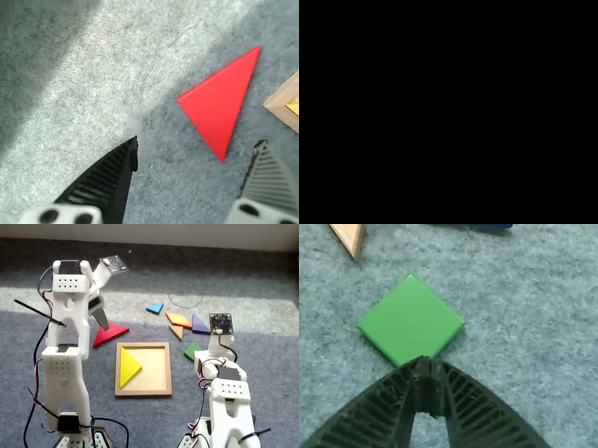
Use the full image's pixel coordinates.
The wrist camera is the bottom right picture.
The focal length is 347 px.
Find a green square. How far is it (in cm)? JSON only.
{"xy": [411, 319], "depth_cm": 15.7}
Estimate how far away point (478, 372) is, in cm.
16.4
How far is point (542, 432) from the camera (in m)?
0.163
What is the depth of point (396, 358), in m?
0.153
